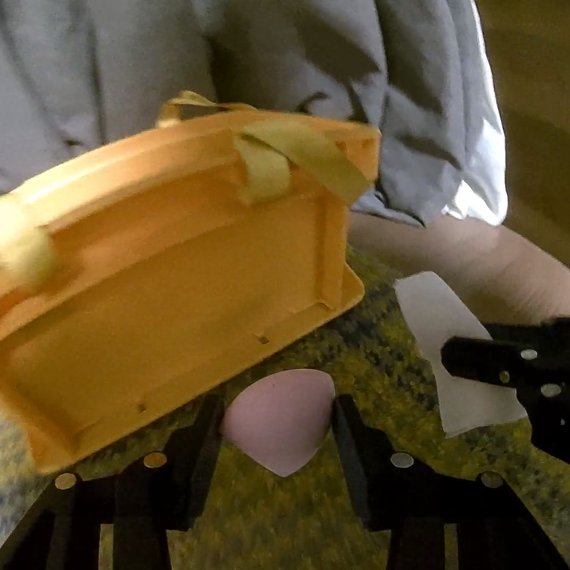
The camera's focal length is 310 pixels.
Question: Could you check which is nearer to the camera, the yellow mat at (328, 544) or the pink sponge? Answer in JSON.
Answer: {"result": "pink sponge"}

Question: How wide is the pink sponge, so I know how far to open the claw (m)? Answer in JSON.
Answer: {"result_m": 0.036}

